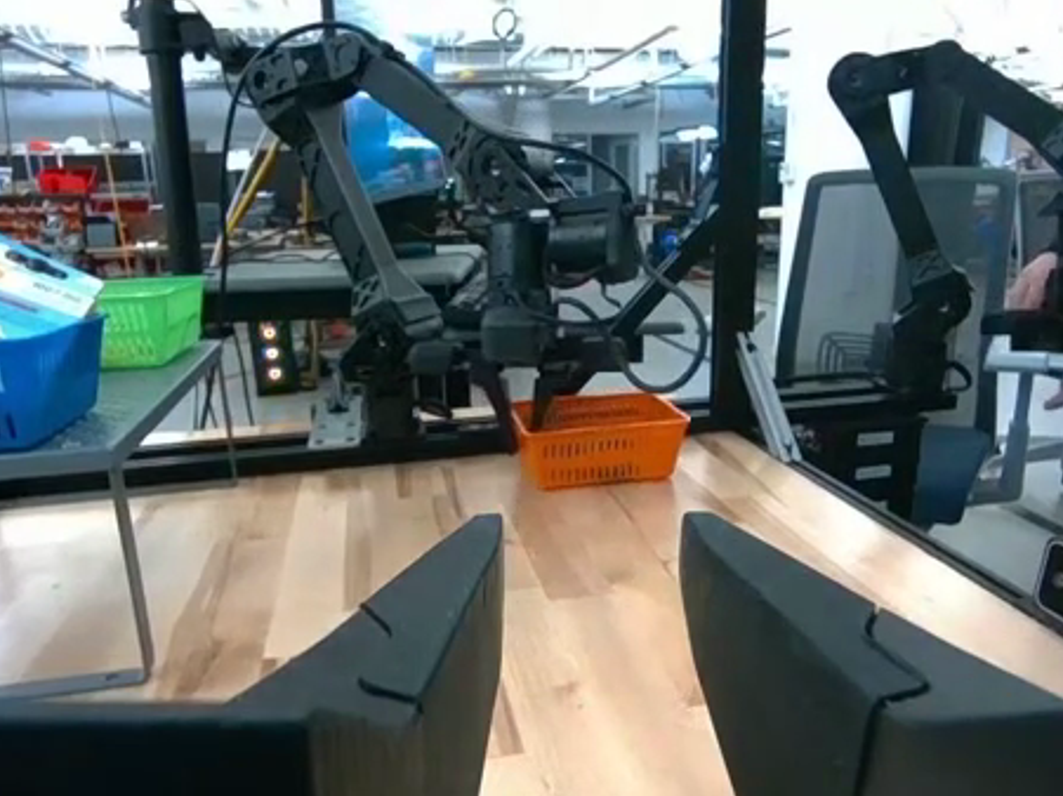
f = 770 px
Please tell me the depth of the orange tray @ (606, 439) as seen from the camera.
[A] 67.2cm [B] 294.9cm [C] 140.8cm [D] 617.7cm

A

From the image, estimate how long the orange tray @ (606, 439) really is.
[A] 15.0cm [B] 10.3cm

A

